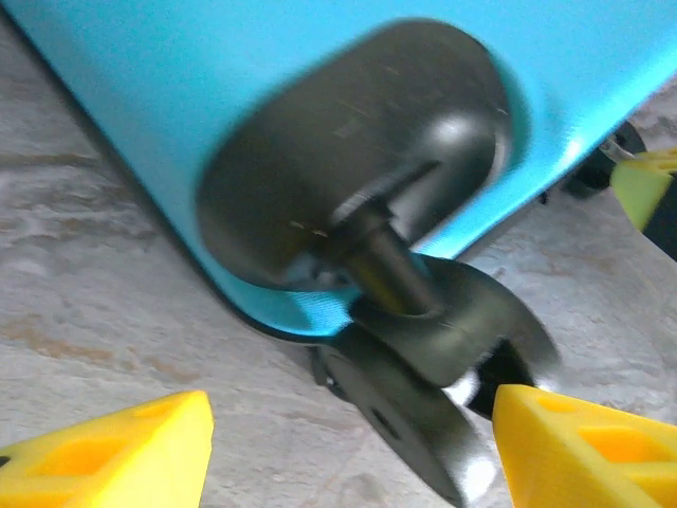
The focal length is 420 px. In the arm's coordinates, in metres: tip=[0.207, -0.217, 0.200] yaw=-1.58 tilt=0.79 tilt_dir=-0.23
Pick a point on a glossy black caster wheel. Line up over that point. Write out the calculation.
Glossy black caster wheel: pixel (455, 349)
Going straight down, the gripper lands at: (286, 398)
Error right in the picture ≈ 0.025 m
Error up in the picture ≈ 0.014 m
Picture right, in the arm's axes = (cos(yaw), sin(yaw)) = (cos(-1.58), sin(-1.58)) = (-0.009, -1.000)
Picture up, in the arm's axes = (-sin(yaw), cos(yaw)) = (1.000, -0.009)
Move = error right × picture right + error up × picture up = 0.025 × (-0.009, -1.000) + 0.014 × (1.000, -0.009) = (0.014, -0.025) m
Target = tip + move = (0.207, -0.217) + (0.014, -0.025) = (0.221, -0.242) m
Length of the move = √(0.014² + (-0.025)²) = 0.029 m
Already lined up (within 0.02 m)? 0.029 ≥ 0.02, so no
